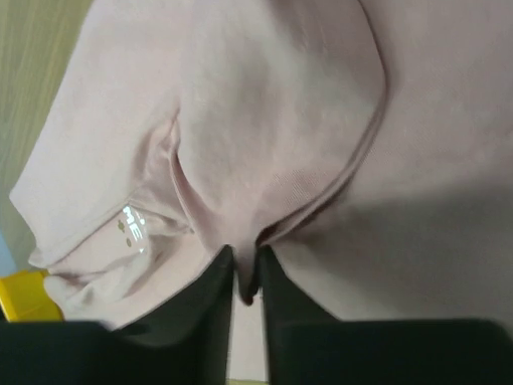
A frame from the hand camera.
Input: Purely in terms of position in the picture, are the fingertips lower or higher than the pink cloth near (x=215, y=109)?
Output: lower
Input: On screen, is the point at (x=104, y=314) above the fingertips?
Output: no
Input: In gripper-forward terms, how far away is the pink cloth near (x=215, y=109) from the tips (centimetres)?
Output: 4.2
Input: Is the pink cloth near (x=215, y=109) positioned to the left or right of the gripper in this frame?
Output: left
